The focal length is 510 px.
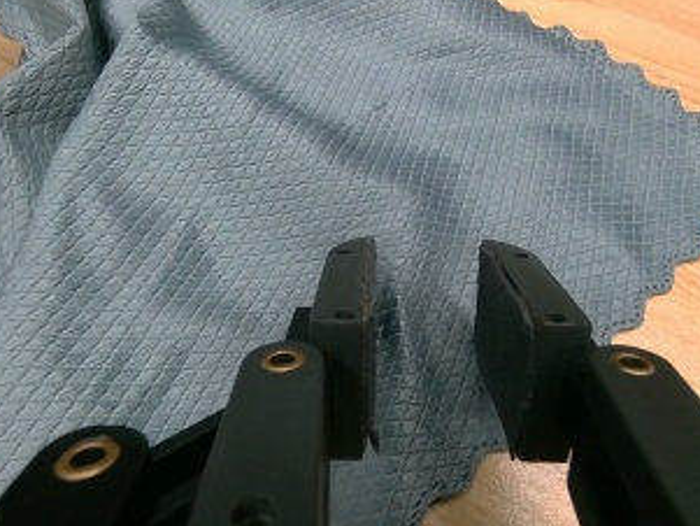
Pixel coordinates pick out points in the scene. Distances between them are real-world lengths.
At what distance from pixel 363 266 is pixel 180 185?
0.048 meters

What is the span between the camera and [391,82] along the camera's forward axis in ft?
0.502

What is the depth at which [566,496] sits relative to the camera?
0.092 m

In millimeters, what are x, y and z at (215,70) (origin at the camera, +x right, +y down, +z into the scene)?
(-32, -46, 122)

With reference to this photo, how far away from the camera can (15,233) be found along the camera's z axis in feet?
0.347

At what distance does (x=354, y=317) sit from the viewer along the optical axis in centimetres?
7.0

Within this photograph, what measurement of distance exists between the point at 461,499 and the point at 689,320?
68mm

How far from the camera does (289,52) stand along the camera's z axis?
16.0cm

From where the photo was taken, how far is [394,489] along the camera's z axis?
0.272 feet

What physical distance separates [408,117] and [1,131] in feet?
0.317

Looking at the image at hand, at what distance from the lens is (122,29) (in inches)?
4.96

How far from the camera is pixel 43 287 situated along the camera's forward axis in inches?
3.58

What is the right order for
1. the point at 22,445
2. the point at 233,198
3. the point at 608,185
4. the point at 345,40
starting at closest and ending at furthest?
the point at 22,445
the point at 233,198
the point at 608,185
the point at 345,40

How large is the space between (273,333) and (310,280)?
0.044 feet

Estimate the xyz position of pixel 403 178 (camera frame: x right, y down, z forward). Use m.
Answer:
(0.013, -0.020, 0.118)

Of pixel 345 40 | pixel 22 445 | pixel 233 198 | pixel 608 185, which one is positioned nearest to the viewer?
pixel 22 445

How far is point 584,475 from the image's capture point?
2.43 inches

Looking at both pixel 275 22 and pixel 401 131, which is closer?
pixel 401 131

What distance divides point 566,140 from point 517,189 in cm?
2.5

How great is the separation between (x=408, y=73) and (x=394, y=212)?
0.067 meters

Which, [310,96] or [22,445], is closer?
[22,445]

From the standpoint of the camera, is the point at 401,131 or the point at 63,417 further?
the point at 401,131

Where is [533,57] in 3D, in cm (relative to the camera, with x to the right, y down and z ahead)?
(5.9, -6.6, 15.8)
